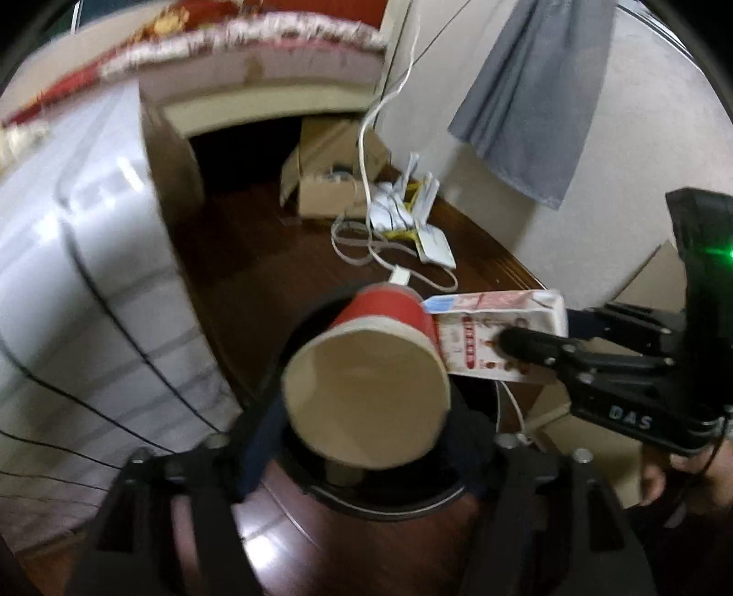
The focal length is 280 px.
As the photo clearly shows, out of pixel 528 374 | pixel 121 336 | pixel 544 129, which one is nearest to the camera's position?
pixel 121 336

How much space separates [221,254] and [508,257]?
2.564ft

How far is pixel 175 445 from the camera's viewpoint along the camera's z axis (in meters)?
0.182

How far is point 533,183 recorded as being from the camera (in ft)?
1.394

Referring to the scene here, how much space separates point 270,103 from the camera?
550 mm

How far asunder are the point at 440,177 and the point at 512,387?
2.127ft

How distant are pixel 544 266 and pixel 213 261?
2.846 feet

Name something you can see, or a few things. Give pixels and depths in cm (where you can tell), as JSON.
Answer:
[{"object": "black round trash bin", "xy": [412, 498]}, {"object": "red paper cup", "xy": [367, 381], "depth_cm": 9.6}, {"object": "carton", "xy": [495, 339], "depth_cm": 16.2}]

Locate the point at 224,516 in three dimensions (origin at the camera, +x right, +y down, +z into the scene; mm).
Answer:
(-32, 48, 48)

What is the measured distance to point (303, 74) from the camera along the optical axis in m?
0.525

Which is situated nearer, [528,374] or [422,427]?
[422,427]

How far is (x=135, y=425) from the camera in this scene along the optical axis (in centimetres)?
12.5

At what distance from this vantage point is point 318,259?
0.668 metres

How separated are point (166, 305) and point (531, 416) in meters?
0.663

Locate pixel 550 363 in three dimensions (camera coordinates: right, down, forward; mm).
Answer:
(100, 26, 120)

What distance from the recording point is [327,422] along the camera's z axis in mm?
100

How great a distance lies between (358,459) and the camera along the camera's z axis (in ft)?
0.329

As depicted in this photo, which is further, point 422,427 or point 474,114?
point 474,114
